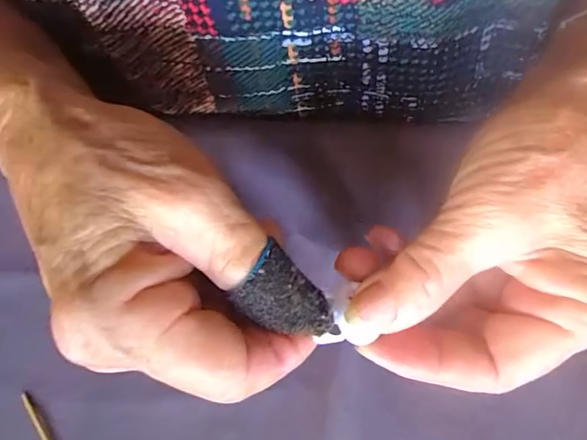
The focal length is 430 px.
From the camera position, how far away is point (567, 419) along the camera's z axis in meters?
0.170

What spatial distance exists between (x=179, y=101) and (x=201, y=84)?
0.018 metres

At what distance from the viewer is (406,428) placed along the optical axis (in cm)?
17.0

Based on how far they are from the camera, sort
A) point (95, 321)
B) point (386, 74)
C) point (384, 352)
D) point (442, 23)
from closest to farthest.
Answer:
point (95, 321) → point (384, 352) → point (442, 23) → point (386, 74)

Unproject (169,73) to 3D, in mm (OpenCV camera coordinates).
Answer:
(-58, -69, 214)

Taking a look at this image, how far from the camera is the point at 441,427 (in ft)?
0.557

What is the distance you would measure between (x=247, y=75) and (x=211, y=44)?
20mm

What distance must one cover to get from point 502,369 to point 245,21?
162 mm

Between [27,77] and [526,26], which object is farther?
[526,26]

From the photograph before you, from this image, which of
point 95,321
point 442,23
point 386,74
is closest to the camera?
point 95,321

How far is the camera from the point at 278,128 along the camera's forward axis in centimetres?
22.4

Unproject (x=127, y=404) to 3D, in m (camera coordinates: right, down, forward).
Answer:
(-0.068, 0.077, 0.182)

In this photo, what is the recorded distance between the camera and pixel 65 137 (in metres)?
0.125

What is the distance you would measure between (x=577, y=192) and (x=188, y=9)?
16.1cm

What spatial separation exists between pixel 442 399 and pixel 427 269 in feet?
0.262

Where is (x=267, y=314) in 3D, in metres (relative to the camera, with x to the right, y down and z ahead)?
(-0.007, 0.029, 0.129)

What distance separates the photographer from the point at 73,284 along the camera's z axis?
0.112 meters

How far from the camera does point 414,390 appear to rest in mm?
175

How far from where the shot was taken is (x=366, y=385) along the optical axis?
17.3 centimetres

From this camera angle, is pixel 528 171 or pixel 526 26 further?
pixel 526 26

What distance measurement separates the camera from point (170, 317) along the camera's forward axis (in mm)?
115

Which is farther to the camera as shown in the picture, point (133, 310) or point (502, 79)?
point (502, 79)

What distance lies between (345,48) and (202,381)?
0.151m
